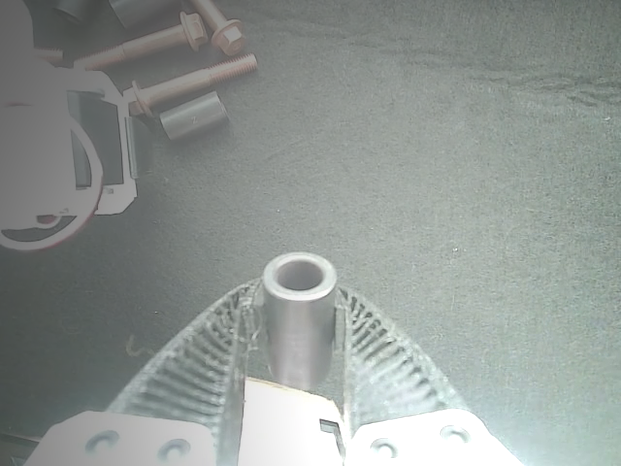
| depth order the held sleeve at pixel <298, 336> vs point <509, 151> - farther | point <509, 151> |
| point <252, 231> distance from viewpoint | 0.260 m |
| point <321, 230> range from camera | 0.263 m |
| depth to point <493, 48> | 0.269 m |
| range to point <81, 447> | 0.071 m |
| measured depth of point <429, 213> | 0.266 m |
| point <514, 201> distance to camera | 0.270 m |
